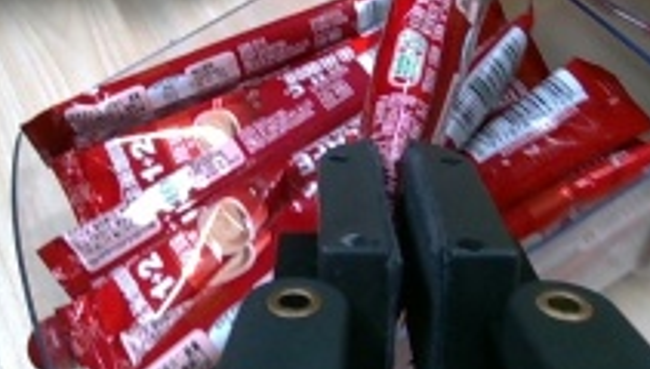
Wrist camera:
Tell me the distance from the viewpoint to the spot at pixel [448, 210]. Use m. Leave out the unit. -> 0.083
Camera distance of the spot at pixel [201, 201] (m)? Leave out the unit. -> 0.189
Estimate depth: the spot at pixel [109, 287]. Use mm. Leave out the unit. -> 182
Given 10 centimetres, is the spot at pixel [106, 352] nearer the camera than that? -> nope
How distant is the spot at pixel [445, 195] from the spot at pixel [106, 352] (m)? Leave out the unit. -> 0.118
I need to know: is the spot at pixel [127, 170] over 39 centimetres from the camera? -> nope
